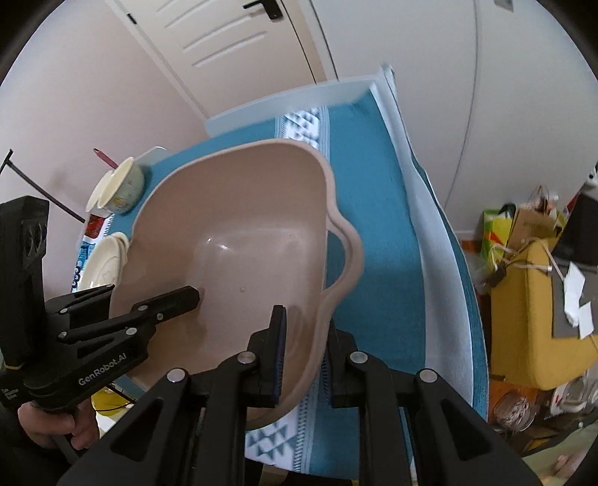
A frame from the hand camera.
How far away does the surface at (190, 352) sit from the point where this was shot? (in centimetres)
Around 15.4 cm
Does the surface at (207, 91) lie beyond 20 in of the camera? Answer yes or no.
Yes
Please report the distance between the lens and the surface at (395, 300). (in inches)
Around 5.9 in
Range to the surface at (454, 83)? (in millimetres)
Around 281 mm
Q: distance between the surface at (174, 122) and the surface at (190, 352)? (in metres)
Around 1.409 m
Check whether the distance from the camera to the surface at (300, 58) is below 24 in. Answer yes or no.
No
